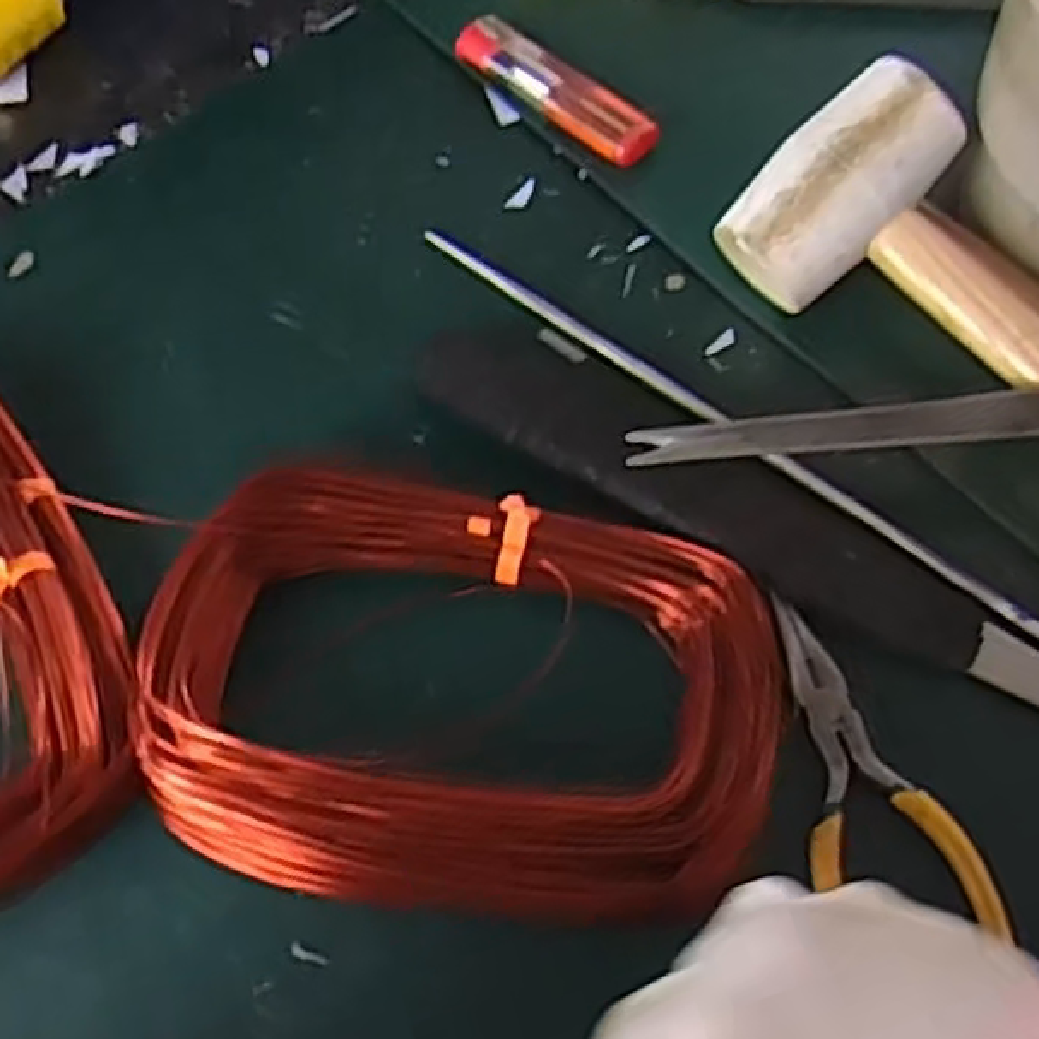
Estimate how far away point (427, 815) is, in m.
0.326
